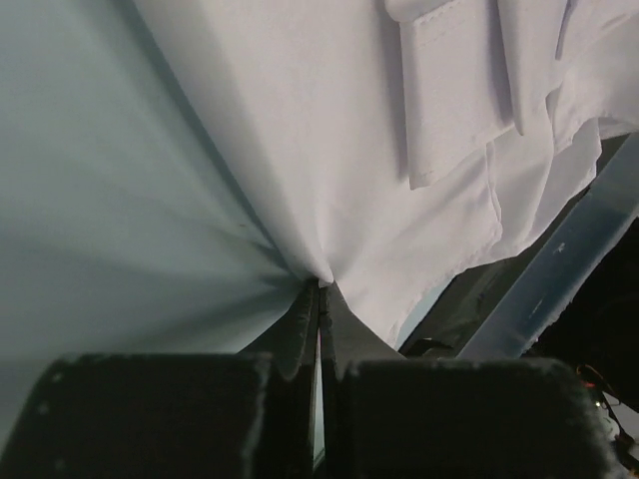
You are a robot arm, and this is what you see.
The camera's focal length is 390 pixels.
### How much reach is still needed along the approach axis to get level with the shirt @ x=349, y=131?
Around 0.019 m

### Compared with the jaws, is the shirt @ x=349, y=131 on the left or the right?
Right

